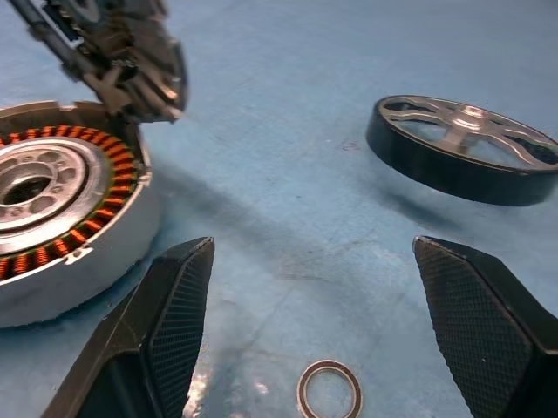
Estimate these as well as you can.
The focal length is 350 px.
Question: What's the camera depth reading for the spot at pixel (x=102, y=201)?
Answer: roughly 130 mm

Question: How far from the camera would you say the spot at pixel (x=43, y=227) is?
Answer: roughly 120 mm

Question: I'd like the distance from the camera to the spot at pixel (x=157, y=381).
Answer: roughly 63 mm

